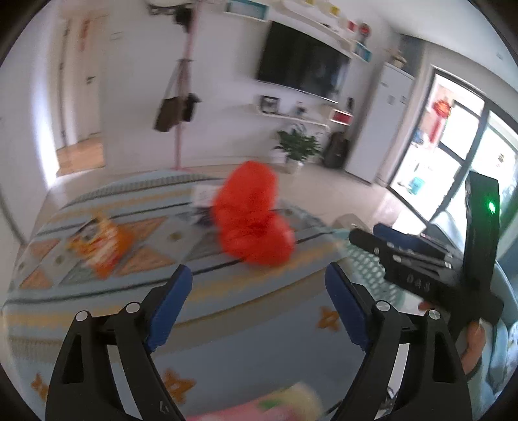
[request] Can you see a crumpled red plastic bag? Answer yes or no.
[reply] yes
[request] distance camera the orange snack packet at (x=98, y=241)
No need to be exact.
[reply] 8 inches
